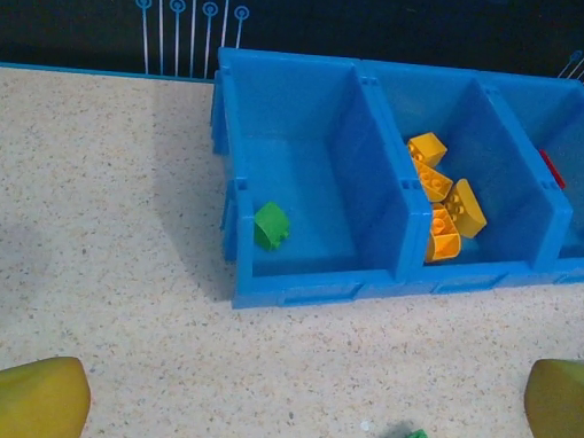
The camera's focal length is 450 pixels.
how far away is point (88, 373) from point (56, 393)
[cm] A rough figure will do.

30 cm

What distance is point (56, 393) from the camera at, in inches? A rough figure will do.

3 in

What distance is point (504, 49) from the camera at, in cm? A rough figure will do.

63 cm

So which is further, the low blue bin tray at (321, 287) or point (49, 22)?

point (49, 22)

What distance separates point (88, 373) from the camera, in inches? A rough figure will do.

14 in

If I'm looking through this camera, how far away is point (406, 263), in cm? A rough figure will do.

39 cm

